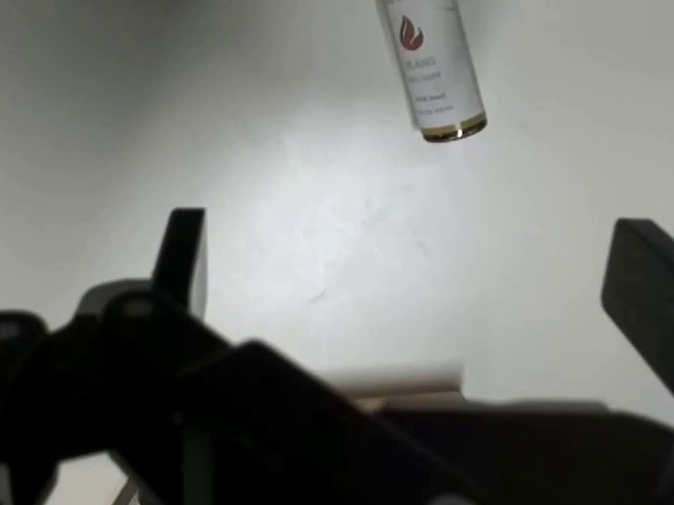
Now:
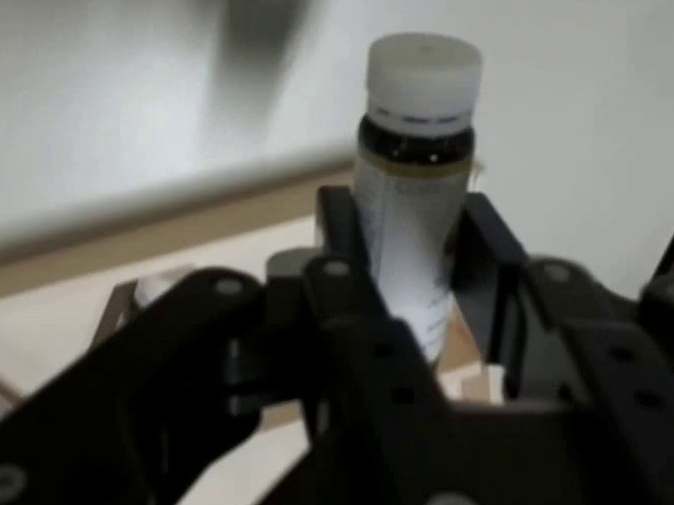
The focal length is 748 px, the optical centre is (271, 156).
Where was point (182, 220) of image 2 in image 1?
hidden
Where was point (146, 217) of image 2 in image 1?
hidden
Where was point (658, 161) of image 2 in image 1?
hidden
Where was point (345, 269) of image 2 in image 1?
on the gripper
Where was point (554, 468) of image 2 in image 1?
on the gripper
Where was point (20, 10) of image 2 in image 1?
[111, 225]
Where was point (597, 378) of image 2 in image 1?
on the gripper
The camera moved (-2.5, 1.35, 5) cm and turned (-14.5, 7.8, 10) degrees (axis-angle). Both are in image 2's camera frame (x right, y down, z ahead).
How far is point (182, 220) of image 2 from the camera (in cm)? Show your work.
In image 1: hidden, so can't triangulate
Depth ~ 26.7 cm
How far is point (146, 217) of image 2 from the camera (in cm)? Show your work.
In image 1: hidden, so can't triangulate
Depth ~ 26.6 cm
